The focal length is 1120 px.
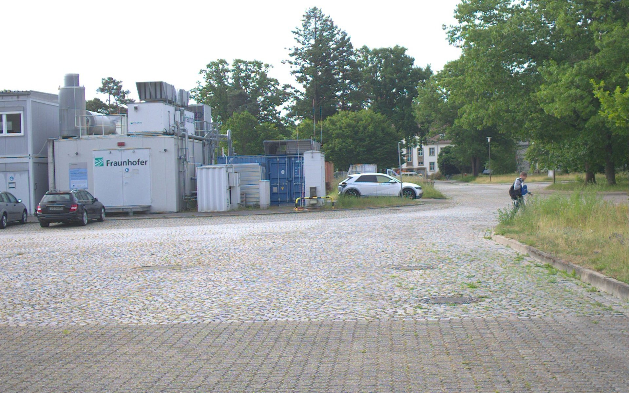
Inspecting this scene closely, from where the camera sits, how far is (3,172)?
5141 cm

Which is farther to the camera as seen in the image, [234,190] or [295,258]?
[234,190]

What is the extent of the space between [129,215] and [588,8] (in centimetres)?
3013

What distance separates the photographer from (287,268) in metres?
19.4

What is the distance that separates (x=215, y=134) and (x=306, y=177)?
266 inches

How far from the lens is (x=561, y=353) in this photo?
9.24 meters

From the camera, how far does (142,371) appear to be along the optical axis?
8840 mm

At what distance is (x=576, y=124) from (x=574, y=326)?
66566 millimetres

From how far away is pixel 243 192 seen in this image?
5178 centimetres

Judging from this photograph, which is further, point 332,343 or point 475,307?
point 475,307

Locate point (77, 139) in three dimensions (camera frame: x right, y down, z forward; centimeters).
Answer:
(-1069, -241, 5120)

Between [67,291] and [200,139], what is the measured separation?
39.9 m

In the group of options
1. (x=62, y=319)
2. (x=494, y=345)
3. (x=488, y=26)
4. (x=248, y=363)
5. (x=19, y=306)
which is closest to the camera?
(x=248, y=363)

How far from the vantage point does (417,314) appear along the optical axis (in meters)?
12.0

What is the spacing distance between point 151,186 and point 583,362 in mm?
43291

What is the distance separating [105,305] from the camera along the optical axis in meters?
13.6

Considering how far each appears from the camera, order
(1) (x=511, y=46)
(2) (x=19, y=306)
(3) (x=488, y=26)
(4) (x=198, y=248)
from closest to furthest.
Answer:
(2) (x=19, y=306)
(4) (x=198, y=248)
(1) (x=511, y=46)
(3) (x=488, y=26)

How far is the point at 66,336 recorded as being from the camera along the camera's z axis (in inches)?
426

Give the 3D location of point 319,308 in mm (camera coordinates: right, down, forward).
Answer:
(85, 1301, 12609)

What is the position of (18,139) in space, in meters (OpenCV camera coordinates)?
(-13.44, -2.42, 51.31)

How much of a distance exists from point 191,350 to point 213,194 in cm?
4111

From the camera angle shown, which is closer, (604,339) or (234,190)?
(604,339)

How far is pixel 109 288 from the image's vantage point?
15.9m
